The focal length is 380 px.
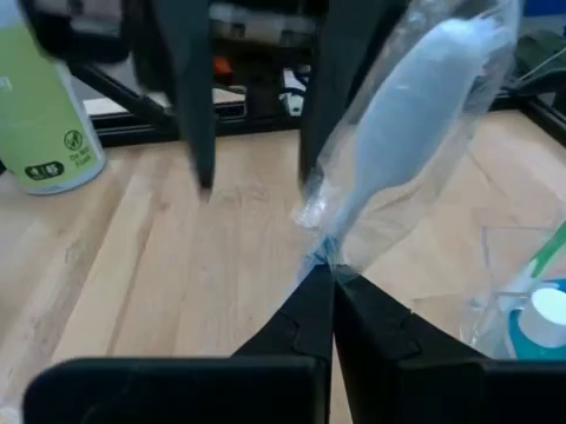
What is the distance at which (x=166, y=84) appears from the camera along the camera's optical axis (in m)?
0.150

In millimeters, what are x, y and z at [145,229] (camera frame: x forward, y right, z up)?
(400, -143, -18)

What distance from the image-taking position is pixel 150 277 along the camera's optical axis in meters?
0.346

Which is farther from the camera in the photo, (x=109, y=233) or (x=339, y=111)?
(x=109, y=233)

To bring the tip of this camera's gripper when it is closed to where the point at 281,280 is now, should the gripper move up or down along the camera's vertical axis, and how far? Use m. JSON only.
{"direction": "down", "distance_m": 0.041}

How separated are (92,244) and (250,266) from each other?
169 mm

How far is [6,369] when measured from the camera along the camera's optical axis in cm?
28.7

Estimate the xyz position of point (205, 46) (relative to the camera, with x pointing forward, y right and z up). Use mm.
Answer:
(124, -25, 54)

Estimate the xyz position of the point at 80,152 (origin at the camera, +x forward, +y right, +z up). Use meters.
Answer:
(0.460, -0.241, 0.071)

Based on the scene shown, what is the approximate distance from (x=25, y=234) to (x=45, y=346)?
0.536ft

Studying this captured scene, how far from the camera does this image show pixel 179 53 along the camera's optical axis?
12.2 cm

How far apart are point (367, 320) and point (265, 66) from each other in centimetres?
14.0

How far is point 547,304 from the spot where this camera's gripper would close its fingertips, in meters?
0.139

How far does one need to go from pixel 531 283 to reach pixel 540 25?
11.401 feet

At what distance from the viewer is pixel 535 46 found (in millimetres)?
2460

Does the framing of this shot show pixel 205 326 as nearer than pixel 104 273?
Yes

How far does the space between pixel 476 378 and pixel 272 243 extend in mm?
334

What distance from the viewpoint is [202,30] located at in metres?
0.125

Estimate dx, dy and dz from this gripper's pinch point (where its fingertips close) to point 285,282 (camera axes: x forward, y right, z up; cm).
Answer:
(22.1, -1.1, -4.2)

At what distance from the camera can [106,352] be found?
11.43 inches

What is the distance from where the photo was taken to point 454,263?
1.081 feet

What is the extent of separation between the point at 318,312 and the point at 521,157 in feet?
1.544

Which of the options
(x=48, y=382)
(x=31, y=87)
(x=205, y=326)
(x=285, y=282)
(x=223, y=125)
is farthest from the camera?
(x=223, y=125)

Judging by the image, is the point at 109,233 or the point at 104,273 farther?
the point at 109,233

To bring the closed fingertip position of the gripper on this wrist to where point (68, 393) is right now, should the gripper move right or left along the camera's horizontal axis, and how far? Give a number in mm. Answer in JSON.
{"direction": "left", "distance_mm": 34}

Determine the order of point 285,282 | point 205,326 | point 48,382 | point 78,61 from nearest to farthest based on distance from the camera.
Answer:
point 48,382 < point 78,61 < point 205,326 < point 285,282

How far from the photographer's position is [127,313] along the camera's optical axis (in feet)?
1.040
